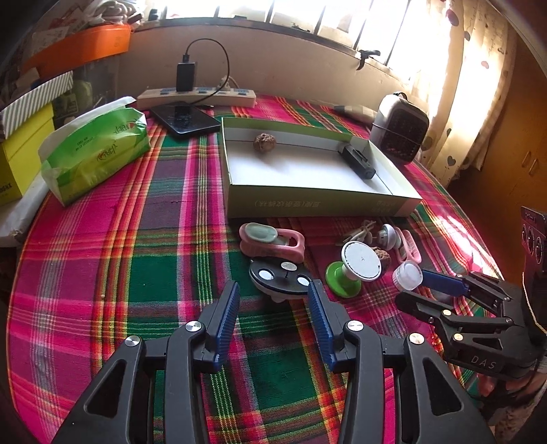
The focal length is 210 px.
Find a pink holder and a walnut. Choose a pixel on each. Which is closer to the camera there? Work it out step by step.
Pink holder: at (253, 248), depth ≈ 14.7 cm
Walnut: at (265, 142), depth ≈ 23.5 cm
Comparison: 14.7 < 23.5
Answer: pink holder
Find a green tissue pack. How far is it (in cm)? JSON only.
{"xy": [103, 142], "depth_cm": 15.6}
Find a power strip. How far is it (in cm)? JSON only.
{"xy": [152, 97], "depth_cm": 30.7}
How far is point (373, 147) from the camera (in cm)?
29.8
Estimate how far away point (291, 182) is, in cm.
22.7
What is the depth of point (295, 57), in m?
0.43
